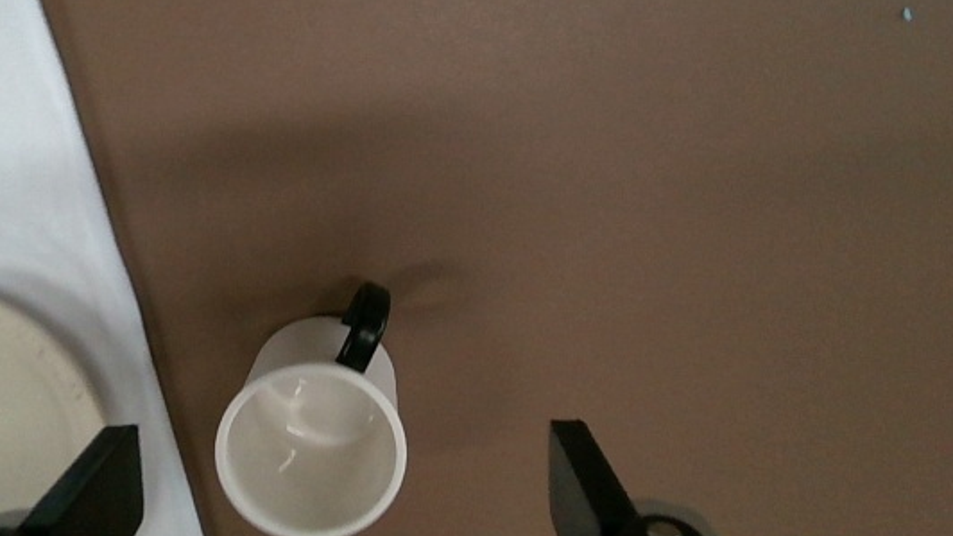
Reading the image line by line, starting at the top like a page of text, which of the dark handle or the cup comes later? the cup
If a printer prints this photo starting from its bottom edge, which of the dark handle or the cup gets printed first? the cup
